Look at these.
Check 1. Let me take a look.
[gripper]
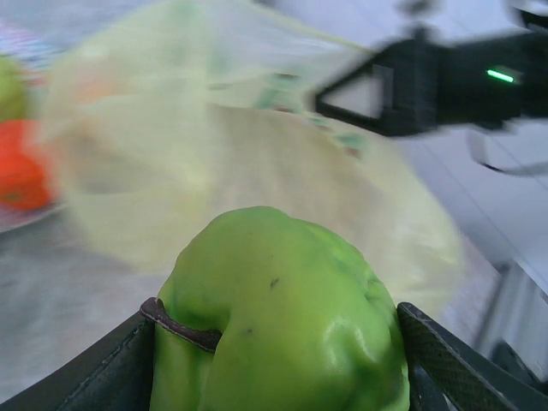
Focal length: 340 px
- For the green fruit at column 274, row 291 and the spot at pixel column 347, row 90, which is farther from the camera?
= spot at pixel column 347, row 90
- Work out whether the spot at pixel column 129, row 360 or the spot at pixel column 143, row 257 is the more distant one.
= spot at pixel column 143, row 257
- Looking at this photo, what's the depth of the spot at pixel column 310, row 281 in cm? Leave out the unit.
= 7.3
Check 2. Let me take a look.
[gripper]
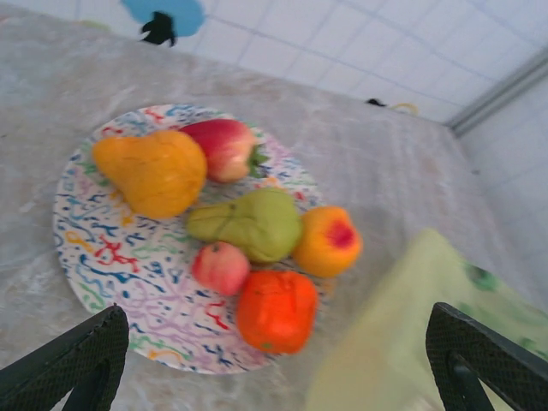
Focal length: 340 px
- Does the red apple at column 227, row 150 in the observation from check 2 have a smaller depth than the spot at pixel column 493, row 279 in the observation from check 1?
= Yes
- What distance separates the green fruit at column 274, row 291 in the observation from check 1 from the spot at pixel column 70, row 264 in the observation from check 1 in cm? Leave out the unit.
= 24.4
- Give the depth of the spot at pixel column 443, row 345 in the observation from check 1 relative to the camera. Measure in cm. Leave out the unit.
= 6.7
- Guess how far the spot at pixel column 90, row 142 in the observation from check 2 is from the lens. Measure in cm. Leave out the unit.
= 27.1
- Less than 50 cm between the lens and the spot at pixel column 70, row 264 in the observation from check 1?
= Yes
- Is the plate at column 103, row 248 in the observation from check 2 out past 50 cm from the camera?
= No
